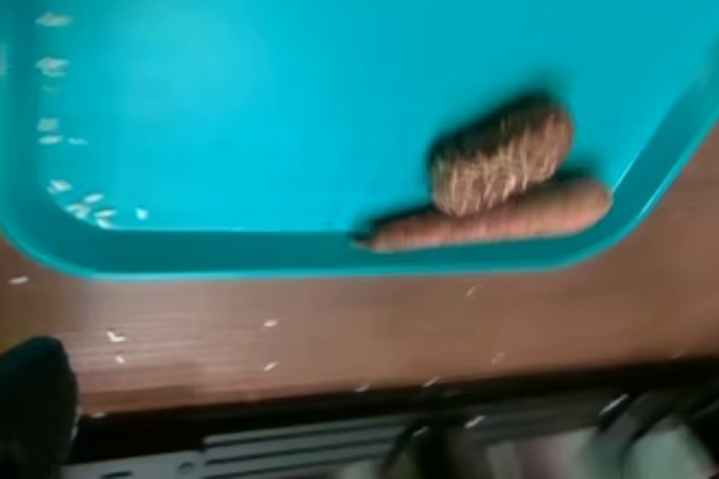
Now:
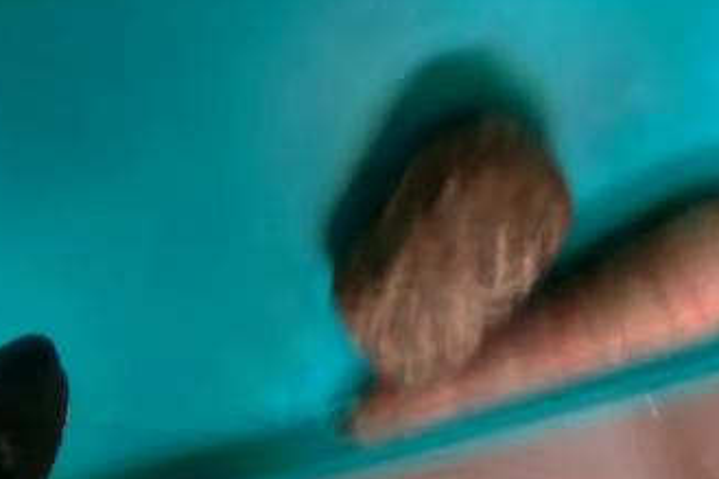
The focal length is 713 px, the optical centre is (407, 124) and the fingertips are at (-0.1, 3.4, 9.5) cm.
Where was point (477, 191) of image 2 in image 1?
[557, 129]
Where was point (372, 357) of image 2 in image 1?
[455, 194]
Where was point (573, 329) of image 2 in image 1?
[520, 215]
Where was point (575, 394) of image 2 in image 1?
[503, 250]
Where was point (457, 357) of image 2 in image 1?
[489, 206]
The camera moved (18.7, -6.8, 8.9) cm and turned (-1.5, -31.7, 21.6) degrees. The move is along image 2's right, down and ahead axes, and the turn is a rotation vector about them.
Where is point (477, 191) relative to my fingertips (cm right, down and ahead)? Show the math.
In image 1: (557, 129)
Lens distortion: small
Without the rotation = (557, 129) rotated by (1.5, 31.7, -21.6) degrees = (1055, -59)
Disparity in x = 1055 - 477 = 578 px
Pixels from centre = 1055 - 407 = 648 px
Depth = (focal length * move right - pixels from centre * move ahead) / disparity = (713 * 18.7 - 648 * 8.9) / 578 = (13333.1 - 5767.2) / 578 = 7565.9 / 578 = 13.1 cm
Right of the camera = (x - centre x) * depth / focal length = (477 - 407) * 13.1 / 713 = 1.3 cm
Down from the camera = (y - centre y) * depth / focal length = (191 - 124) * 13.1 / 713 = 1.2 cm
Offset = (right, down, depth) - fingertips = (1.3, 1.2, 13.1) - (-0.1, 3.4, 9.5) = (1.4, -2.2, 3.6) cm
Is that point where the fingertips would close? no
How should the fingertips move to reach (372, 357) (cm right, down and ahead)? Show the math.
In image 1: (455, 194)
Lens distortion: small
Without the rotation = (455, 194) rotated by (1.5, 31.7, -21.6) degrees = (932, 74)
Disparity in x = 932 - 372 = 560 px
Pixels from centre = 932 - 407 = 525 px
Depth = (focal length * move right - pixels from centre * move ahead) / disparity = (713 * 18.7 - 525 * 8.9) / 560 = (13333.1 - 4672.5) / 560 = 8660.6 / 560 = 15.5 cm
Right of the camera = (x - centre x) * depth / focal length = (372 - 407) * 15.5 / 713 = -0.8 cm
Down from the camera = (y - centre y) * depth / focal length = (357 - 124) * 15.5 / 713 = 5.1 cm
Offset = (right, down, depth) - fingertips = (-0.8, 5.1, 15.5) - (-0.1, 3.4, 9.5) = (-0.7, 1.7, 6.0) cm
Is that point where the fingertips would close? no
